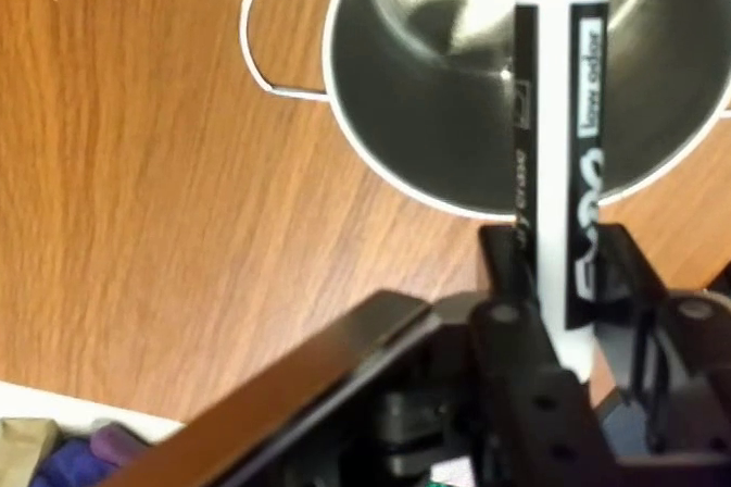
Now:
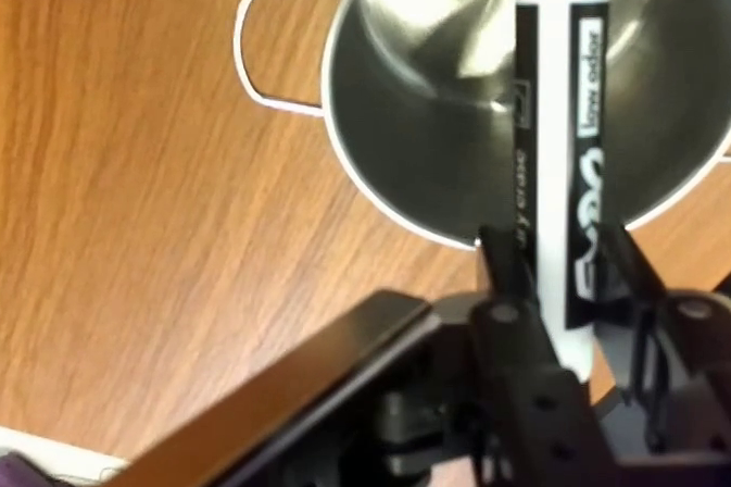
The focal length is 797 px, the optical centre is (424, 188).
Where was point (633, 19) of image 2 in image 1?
out of view
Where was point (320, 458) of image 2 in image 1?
on the gripper
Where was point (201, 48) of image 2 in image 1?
[226, 40]
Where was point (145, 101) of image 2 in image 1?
[180, 94]
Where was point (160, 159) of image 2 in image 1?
[200, 147]
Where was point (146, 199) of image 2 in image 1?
[191, 185]
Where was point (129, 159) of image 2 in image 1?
[172, 149]
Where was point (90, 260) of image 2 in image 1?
[147, 245]
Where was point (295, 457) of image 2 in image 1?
on the gripper
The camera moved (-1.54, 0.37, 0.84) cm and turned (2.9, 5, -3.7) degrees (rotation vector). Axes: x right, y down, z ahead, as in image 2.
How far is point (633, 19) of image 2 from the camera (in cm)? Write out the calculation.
Match in image 1: out of view, so can't triangulate
Estimated depth ~ 23.1 cm
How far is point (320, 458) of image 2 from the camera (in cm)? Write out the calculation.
Match in image 1: it moves with the camera, so can't triangulate
Estimated depth ~ 9.9 cm
